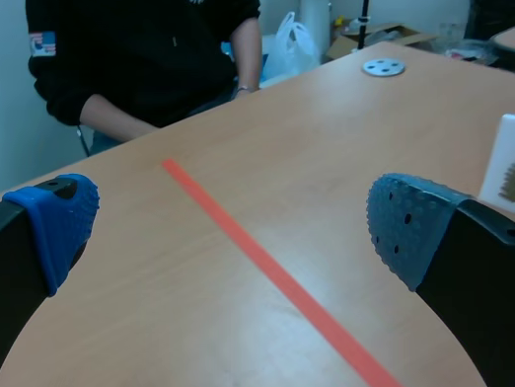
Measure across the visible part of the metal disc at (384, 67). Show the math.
Real size ~ 7.5 cm
Opposite edges: (362, 67), (404, 67)
Size in the image = 404 - 362 = 42 px
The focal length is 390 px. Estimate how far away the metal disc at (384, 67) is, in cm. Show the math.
Distance from the camera = focal length * real size / size in the image = 390 * 7.5 / 42 = 69.6 cm
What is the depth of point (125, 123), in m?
0.841
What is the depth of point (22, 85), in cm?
92.6
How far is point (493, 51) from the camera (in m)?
0.762
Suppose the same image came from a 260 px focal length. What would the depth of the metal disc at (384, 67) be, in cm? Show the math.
Distance from the camera = focal length * real size / size in the image = 260 * 7.5 / 42 = 46.4 cm
